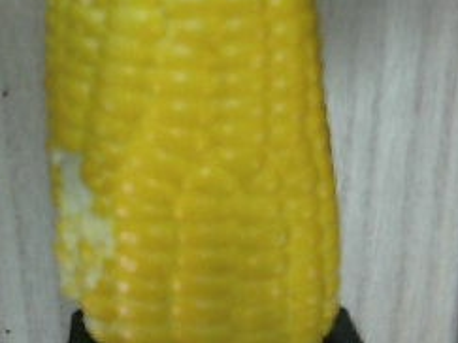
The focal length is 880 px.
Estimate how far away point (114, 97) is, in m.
0.122
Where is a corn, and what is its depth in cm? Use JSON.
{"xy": [193, 164], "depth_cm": 12.1}
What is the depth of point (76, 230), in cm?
12.9
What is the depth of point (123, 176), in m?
0.123
